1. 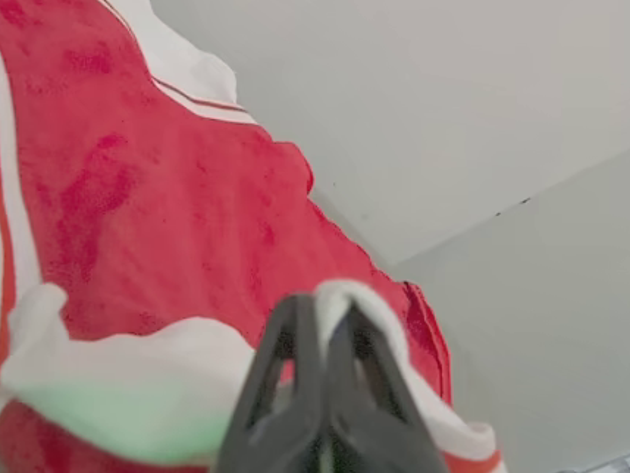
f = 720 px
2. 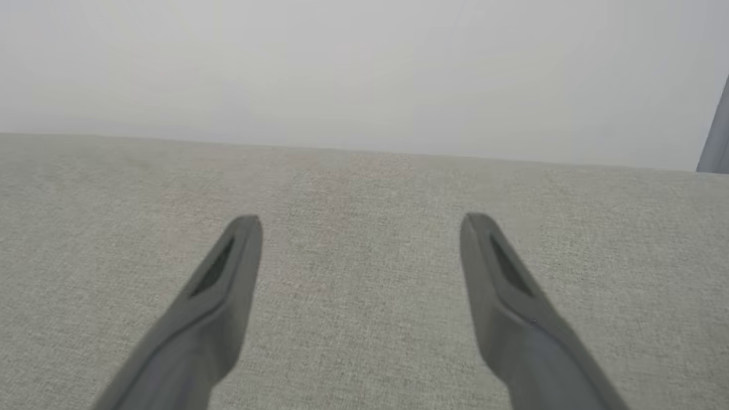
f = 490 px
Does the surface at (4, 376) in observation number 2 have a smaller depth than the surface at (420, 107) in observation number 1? yes
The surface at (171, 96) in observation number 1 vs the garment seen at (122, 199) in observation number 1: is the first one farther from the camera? yes
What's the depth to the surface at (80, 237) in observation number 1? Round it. 24 cm
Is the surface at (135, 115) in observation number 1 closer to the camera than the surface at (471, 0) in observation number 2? yes
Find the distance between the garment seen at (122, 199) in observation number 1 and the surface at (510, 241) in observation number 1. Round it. 74 cm
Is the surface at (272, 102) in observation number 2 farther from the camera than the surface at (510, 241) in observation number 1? no
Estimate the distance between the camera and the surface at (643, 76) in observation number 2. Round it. 52 cm
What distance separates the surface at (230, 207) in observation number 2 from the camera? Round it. 36 cm
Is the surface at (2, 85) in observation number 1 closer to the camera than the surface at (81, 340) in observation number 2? yes
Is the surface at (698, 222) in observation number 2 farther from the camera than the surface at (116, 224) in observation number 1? yes
